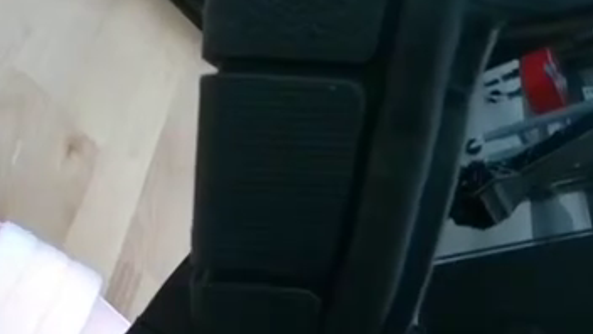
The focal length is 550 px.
Comparing the spot at <64, 37> and the slide seen at <14, 307>, the smaller distance from the camera belongs to the slide seen at <14, 307>.
Comparing the spot at <83, 167> and the spot at <179, 103>, the smaller distance from the camera belongs to the spot at <83, 167>.
Comparing the spot at <69, 70> and the spot at <560, 27>, the smaller distance from the camera belongs to the spot at <560, 27>.
Comparing the spot at <524, 162> and the spot at <479, 252>, the smaller distance from the camera belongs to the spot at <524, 162>.
Taking depth into account, the slide seen at <14, 307> and the spot at <524, 162> are 68.6 cm apart.
The estimated distance from the spot at <83, 167> to the spot at <69, 70> is 8.2 cm.
